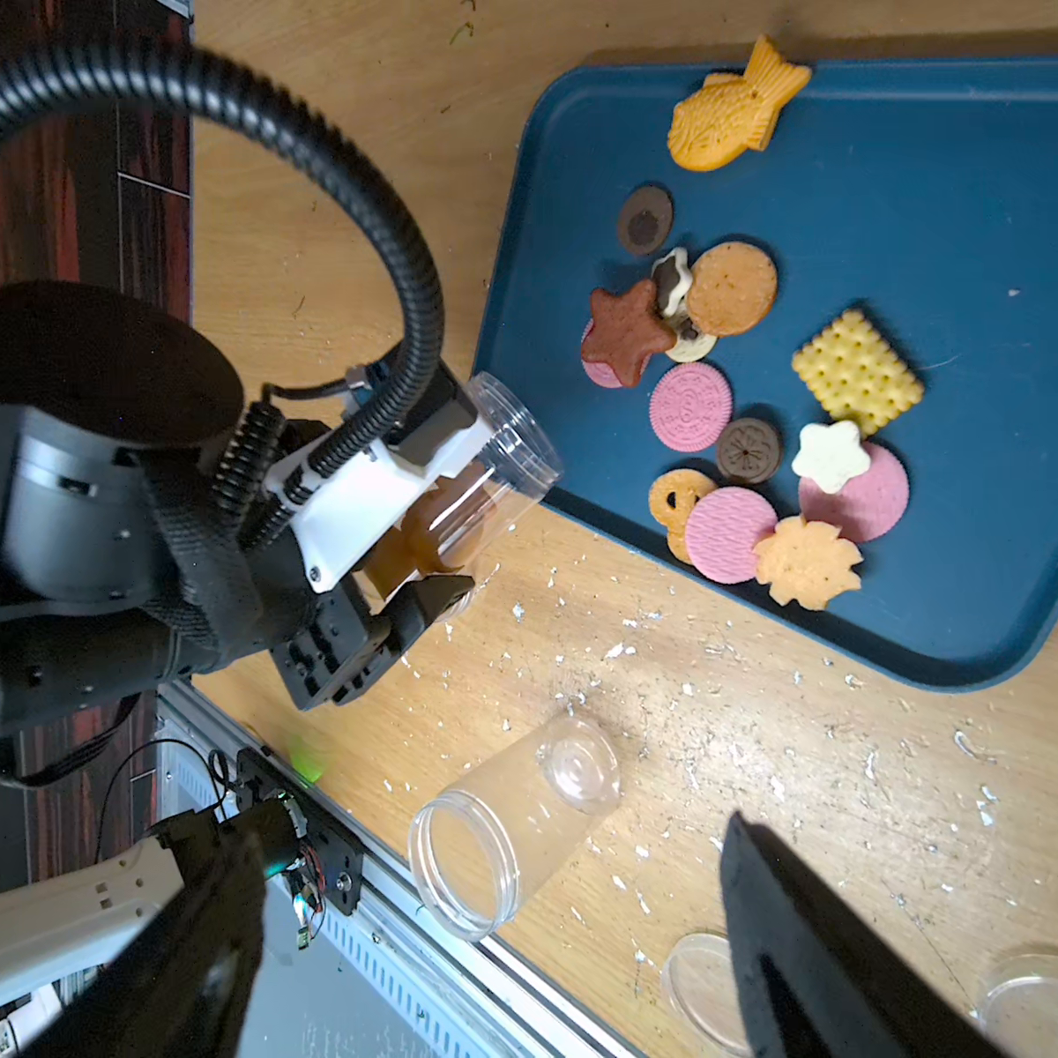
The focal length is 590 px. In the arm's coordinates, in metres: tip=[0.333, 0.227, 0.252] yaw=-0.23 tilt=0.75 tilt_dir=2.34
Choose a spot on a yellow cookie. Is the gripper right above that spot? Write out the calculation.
Yellow cookie: at (848, 365)
Where the gripper would land: (800, 607)
Gap right in the image: about 0.015 m
Gap up in the image: about 0.102 m
Image right, in the arm's axes = (cos(yaw), sin(yaw)) = (cos(-0.23), sin(-0.23)) = (0.974, -0.228)
Image up, in the arm's axes = (-sin(yaw), cos(yaw)) = (0.228, 0.974)
Move = gap right * image right + gap up * image up = 0.015 * (0.974, -0.228) + 0.102 * (0.228, 0.974) = (0.038, 0.096) m
New position = tip + move = (0.333, 0.227) + (0.038, 0.096) = (0.371, 0.323) m
Length of the move = sqrt(0.038^2 + 0.096^2) = 0.103 m
Lined up (within 0.02 m)? 0.103 >= 0.02, so no
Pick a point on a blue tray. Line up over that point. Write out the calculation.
Blue tray: at (1042, 211)
Where the gripper would land: (800, 607)
Gap right in the image: about 0.075 m
Gap up in the image: about 0.150 m
Image right, in the arm's axes = (cos(yaw), sin(yaw)) = (cos(-0.23), sin(-0.23)) = (0.974, -0.228)
Image up, in the arm's axes = (-sin(yaw), cos(yaw)) = (0.228, 0.974)
Move = gap right * image right + gap up * image up = 0.075 * (0.974, -0.228) + 0.150 * (0.228, 0.974) = (0.107, 0.129) m
New position = tip + move = (0.333, 0.227) + (0.107, 0.129) = (0.440, 0.356) m
Length of the move = sqrt(0.107^2 + 0.129^2) = 0.168 m
Lined up to begin with (within 0.02 m)? 0.168 >= 0.02, so no
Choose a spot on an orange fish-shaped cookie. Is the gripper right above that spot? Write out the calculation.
Orange fish-shaped cookie: at (725, 119)
Where the gripper would land: (800, 607)
Gap right in the image: about -0.036 m
Gap up in the image: about 0.208 m
Image right, in the arm's axes = (cos(yaw), sin(yaw)) = (cos(-0.23), sin(-0.23)) = (0.974, -0.228)
Image up, in the arm's axes = (-sin(yaw), cos(yaw)) = (0.228, 0.974)
Move = gap right * image right + gap up * image up = -0.036 * (0.974, -0.228) + 0.208 * (0.228, 0.974) = (0.012, 0.211) m
New position = tip + move = (0.333, 0.227) + (0.012, 0.211) = (0.345, 0.438) m
Length of the move = sqrt(0.012^2 + 0.211^2) = 0.211 m
Lined up (within 0.02 m)? 0.211 >= 0.02, so no
